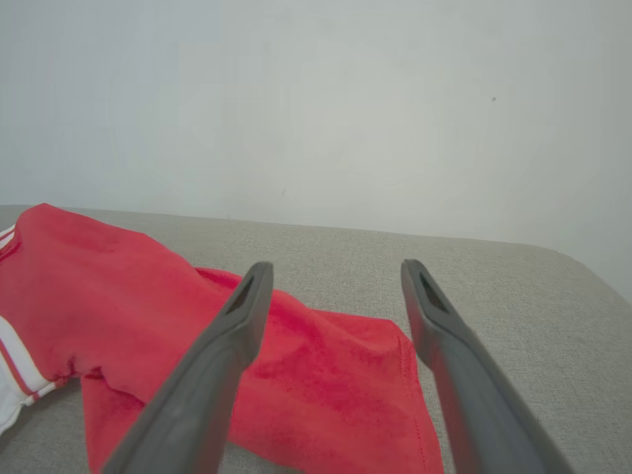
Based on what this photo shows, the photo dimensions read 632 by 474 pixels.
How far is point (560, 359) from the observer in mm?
245

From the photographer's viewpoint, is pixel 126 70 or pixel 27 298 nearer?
pixel 27 298

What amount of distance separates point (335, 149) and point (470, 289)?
1.279ft

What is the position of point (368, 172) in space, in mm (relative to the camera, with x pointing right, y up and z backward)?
(103, 125, -632)

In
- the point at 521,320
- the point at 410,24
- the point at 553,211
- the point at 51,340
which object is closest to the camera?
the point at 51,340

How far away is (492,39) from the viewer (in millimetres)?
515

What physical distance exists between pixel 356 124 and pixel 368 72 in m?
0.086

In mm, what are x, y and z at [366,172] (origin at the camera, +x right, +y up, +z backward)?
(100, 125, -632)

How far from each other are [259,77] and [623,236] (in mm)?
776

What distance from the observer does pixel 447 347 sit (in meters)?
0.073

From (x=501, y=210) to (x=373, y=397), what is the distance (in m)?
0.551

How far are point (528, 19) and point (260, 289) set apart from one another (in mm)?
647

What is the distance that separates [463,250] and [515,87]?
32.2 cm

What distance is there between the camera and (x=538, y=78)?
521 millimetres

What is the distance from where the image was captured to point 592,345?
26.0 centimetres

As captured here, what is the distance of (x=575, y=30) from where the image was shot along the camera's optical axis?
1.599ft

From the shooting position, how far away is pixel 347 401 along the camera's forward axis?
0.656ft

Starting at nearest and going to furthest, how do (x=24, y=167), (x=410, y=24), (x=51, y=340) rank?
(x=51, y=340), (x=410, y=24), (x=24, y=167)

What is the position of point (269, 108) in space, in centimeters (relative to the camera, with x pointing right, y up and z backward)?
(-8.3, 23.6, -62.0)

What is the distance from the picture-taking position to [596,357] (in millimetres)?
247

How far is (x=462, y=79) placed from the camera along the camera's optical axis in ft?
1.790

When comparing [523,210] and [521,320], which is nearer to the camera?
[521,320]

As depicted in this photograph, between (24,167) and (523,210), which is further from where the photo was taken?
(24,167)
